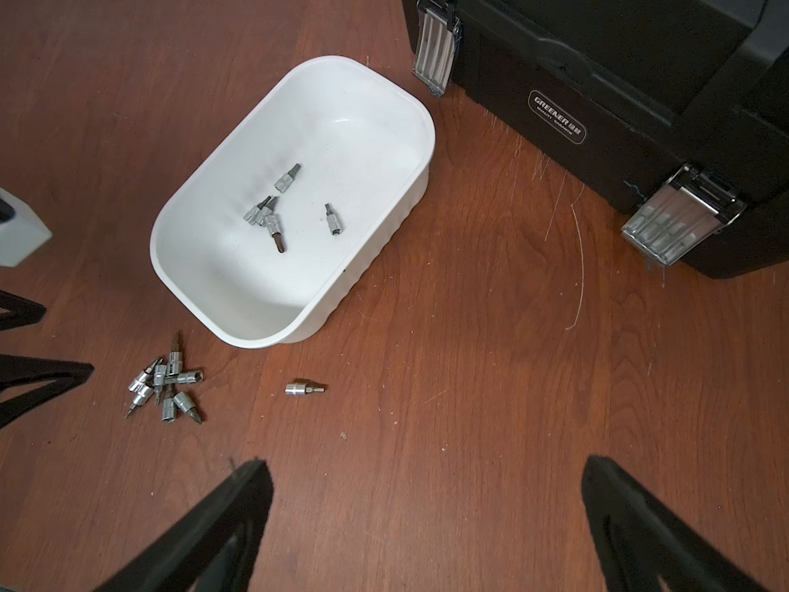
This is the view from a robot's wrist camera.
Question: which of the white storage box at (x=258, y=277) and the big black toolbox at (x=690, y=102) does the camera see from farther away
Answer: The white storage box is farther.

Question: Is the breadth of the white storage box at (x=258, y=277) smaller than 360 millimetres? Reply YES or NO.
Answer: YES

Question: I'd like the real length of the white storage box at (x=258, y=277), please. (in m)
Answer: Somewhere around 0.250 metres.

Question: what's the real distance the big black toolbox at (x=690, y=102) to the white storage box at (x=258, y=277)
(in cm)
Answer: My estimate is 35.8 centimetres.

